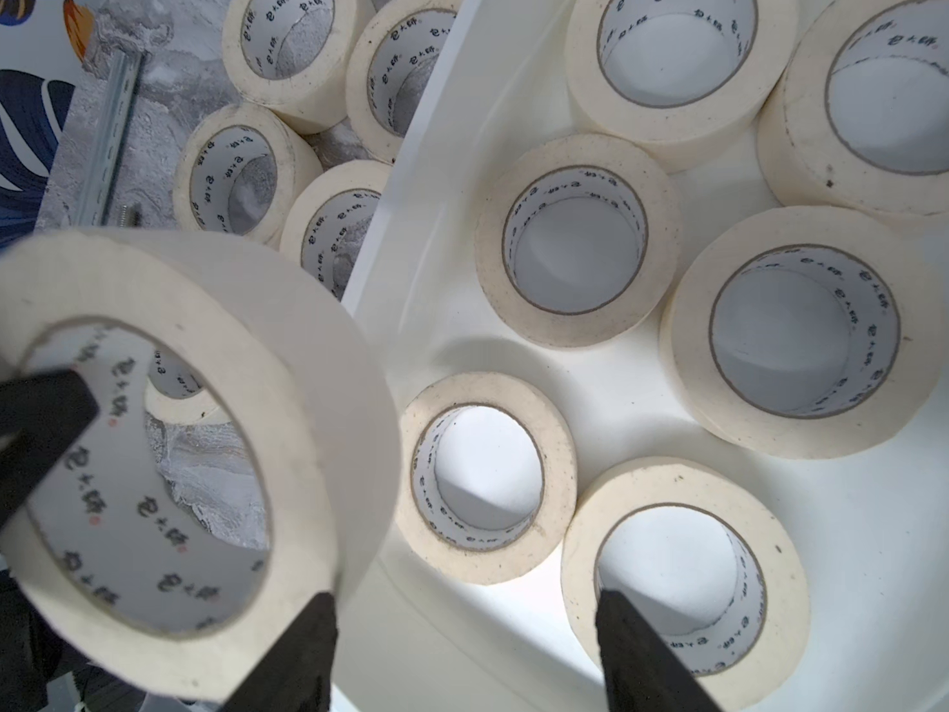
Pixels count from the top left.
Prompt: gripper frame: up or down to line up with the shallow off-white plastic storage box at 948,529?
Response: Down

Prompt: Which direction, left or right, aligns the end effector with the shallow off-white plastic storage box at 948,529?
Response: Right

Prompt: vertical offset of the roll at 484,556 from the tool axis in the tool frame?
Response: 114 mm down

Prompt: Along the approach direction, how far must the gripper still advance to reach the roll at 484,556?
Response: 119 mm

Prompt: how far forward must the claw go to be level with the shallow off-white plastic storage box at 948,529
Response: 104 mm

